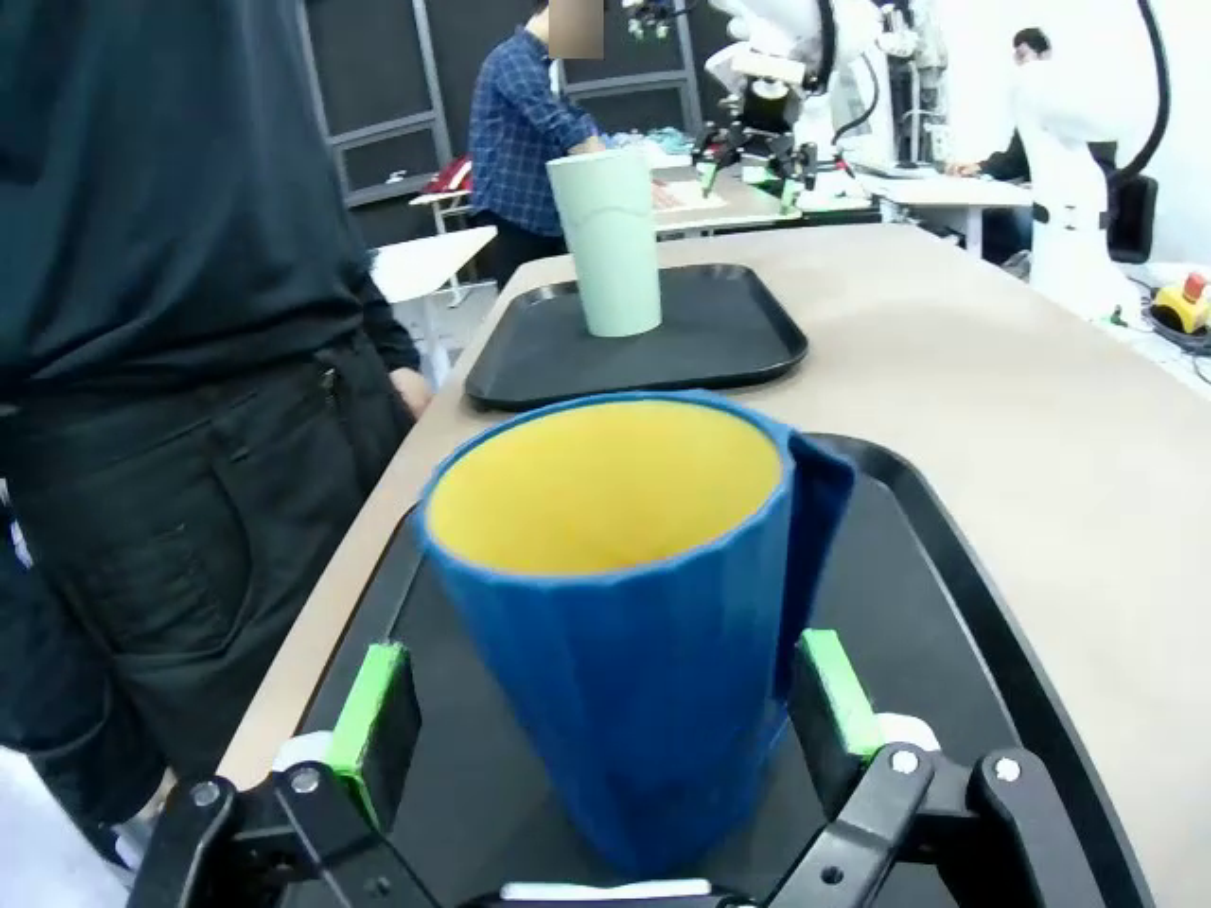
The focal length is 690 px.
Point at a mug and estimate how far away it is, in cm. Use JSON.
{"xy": [623, 608], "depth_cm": 10.8}
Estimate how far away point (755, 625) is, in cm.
12.5
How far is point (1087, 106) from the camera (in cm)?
62.0
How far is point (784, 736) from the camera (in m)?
0.20
